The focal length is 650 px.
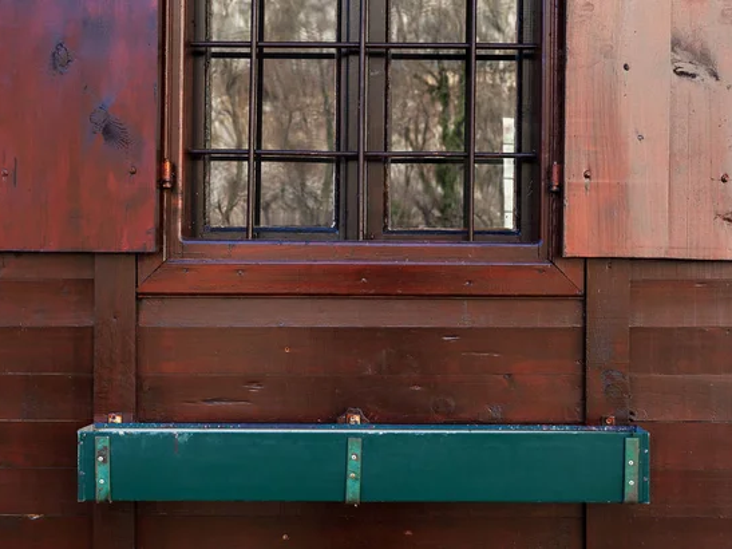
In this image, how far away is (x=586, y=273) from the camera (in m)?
2.12

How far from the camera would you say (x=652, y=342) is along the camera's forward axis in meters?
2.14

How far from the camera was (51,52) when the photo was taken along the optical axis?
6.78 ft

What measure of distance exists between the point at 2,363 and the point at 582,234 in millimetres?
1942

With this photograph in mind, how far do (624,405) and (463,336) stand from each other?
56 centimetres

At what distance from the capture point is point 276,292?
83.3 inches

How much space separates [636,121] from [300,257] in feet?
3.80

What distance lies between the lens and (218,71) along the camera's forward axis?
2275 mm

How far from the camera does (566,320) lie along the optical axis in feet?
7.00

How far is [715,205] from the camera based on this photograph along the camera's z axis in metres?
2.08

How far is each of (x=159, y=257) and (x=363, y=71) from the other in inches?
35.7

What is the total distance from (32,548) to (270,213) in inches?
53.9

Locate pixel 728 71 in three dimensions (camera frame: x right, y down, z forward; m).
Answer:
(1.15, -0.65, 2.08)

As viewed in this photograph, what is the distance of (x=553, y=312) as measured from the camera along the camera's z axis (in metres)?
2.14

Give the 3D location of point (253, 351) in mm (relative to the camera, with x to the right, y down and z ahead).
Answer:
(-368, 252, 2138)

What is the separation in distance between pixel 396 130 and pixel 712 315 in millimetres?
1219

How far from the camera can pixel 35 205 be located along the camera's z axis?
2077 mm

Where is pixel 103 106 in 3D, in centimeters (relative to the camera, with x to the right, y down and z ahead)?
(-83, -53, 207)
